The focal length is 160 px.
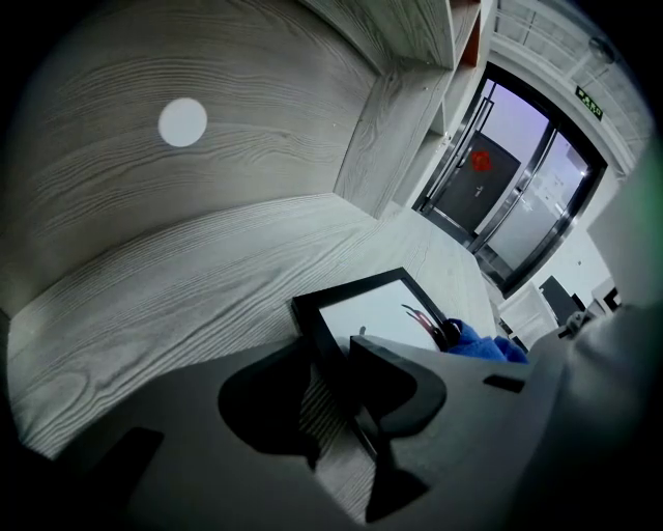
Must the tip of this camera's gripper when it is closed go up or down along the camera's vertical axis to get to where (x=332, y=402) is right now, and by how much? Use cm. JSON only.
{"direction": "down", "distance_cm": 2.9}

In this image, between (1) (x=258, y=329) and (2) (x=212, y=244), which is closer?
(1) (x=258, y=329)

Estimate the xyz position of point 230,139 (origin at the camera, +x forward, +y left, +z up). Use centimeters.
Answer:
(13.5, 11.7, 14.7)

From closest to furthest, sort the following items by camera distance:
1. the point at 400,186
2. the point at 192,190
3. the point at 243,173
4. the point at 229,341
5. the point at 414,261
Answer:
the point at 229,341 < the point at 192,190 < the point at 243,173 < the point at 414,261 < the point at 400,186

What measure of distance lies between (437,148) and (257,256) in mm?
574

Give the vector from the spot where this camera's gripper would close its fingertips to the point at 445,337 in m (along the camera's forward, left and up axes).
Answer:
(0.032, -0.122, -0.028)

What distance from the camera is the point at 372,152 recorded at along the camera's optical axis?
0.268 m

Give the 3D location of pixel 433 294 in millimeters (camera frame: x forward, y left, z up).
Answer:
(201, -150, -43)

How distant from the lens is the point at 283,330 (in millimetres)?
108

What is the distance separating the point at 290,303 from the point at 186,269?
0.101 m

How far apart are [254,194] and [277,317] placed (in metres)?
0.196

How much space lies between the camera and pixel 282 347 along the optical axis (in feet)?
0.250

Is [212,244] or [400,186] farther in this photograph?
[400,186]

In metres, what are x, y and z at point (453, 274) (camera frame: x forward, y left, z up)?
(0.274, -0.254, -0.020)

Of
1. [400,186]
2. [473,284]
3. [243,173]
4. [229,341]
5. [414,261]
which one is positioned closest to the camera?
[229,341]

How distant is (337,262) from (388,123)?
28.4 cm

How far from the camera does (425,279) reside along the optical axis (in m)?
0.220

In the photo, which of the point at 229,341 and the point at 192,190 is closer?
the point at 229,341

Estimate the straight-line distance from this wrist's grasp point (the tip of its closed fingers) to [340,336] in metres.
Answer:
0.005

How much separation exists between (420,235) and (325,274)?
31.2 cm

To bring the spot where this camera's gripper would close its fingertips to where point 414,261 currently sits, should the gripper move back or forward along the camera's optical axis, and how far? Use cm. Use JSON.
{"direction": "forward", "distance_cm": 13.8}

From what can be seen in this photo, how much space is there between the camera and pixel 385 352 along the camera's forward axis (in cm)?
6.8

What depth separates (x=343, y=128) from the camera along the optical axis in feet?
0.797

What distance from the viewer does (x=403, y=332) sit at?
0.434 feet

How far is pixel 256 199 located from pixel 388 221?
285 mm

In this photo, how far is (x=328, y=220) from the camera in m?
0.252

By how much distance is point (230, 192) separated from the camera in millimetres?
182
